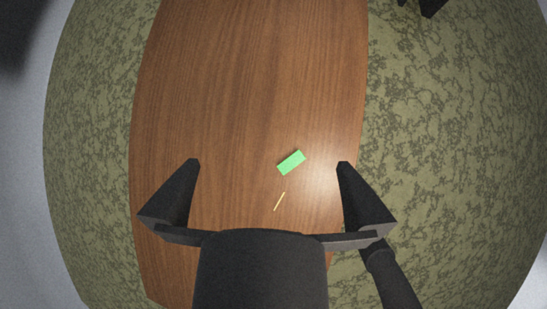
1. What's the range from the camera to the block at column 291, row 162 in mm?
About 444 millimetres.
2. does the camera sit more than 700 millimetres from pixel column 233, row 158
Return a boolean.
False
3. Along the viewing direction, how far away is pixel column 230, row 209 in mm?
About 496 millimetres.
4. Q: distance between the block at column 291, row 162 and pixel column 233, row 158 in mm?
About 142 millimetres.
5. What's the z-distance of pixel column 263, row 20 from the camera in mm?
About 440 millimetres.
